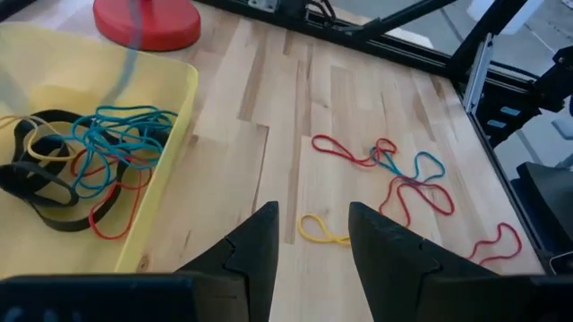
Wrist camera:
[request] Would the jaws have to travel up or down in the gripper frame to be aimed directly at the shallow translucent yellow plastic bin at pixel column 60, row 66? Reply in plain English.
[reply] To aim directly at the shallow translucent yellow plastic bin at pixel column 60, row 66, the end effector must shift, in its own frame, up.
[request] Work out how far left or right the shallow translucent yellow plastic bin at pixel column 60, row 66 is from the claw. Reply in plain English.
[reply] 26.3 cm left to line up with the shallow translucent yellow plastic bin at pixel column 60, row 66.
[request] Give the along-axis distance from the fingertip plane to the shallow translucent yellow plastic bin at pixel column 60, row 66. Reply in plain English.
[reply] Roughly 23.6 cm.
